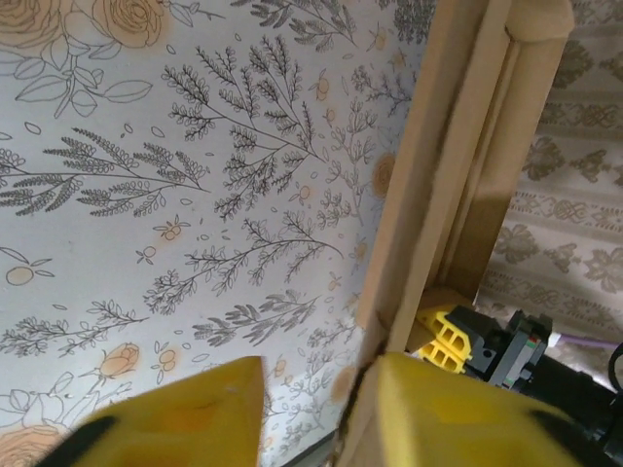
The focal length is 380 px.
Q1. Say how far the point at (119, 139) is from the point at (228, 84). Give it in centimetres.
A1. 6.2 cm.

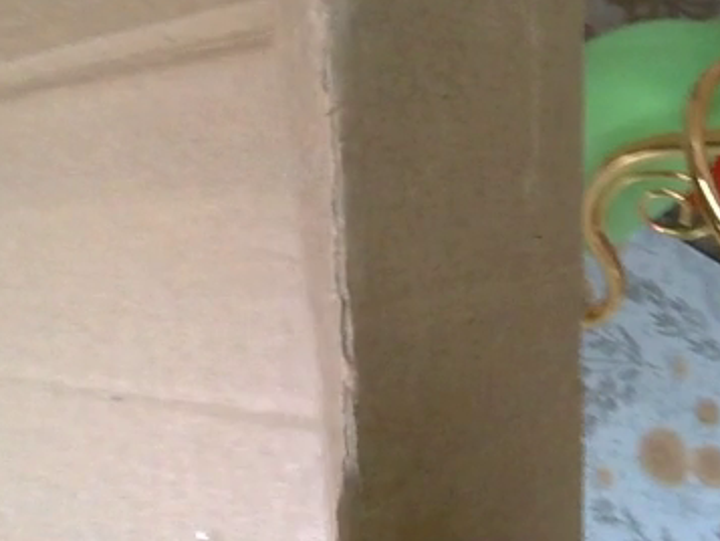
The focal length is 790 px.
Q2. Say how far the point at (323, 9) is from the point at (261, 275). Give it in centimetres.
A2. 7.3 cm.

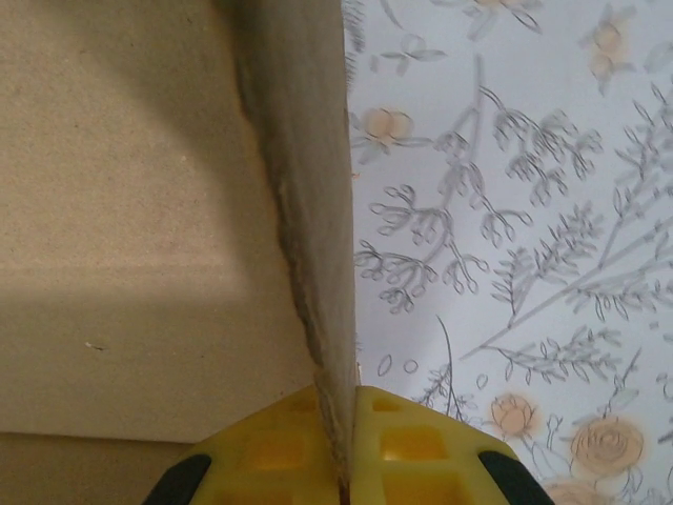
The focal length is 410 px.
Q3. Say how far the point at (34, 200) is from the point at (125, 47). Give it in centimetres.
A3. 5.9 cm.

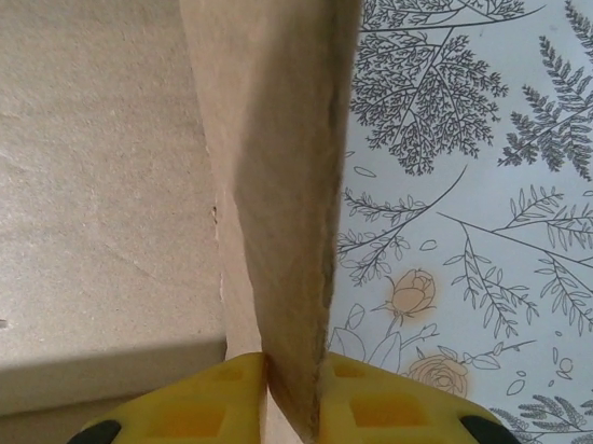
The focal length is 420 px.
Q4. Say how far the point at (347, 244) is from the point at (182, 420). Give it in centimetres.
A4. 10.4 cm.

